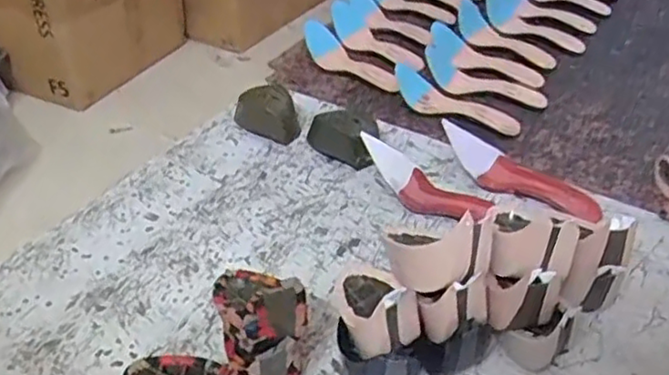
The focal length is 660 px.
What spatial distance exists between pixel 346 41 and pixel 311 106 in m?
0.211

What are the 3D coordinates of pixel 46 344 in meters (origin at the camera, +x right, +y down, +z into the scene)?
(-0.312, 0.170, 0.702)

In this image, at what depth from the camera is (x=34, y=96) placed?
43.10 inches

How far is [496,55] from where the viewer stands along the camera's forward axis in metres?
1.264

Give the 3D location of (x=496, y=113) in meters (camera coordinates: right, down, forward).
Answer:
(0.266, -0.122, 1.095)

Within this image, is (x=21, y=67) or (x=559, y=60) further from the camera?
(x=559, y=60)

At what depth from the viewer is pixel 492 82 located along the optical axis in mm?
1162

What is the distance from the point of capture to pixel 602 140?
1.078m

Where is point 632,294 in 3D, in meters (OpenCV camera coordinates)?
(0.359, 0.129, 0.792)

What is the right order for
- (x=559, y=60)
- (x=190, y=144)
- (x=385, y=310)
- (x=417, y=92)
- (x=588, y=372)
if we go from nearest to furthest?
1. (x=385, y=310)
2. (x=588, y=372)
3. (x=190, y=144)
4. (x=417, y=92)
5. (x=559, y=60)

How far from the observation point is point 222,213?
0.883 metres

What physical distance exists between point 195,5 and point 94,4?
23.6 centimetres

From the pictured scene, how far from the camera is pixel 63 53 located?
102.0cm

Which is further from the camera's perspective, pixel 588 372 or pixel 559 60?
pixel 559 60

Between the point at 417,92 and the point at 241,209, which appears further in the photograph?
the point at 417,92

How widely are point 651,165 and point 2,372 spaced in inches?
35.81

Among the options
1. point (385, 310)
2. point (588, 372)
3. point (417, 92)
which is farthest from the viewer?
point (417, 92)

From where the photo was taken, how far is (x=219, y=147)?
0.999 m

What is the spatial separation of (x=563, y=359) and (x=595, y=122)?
554 millimetres

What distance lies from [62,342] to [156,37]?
25.29 inches

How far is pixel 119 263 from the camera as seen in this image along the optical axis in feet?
2.641

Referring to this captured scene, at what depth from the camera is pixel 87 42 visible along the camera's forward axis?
103.9cm

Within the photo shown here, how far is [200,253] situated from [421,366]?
311mm
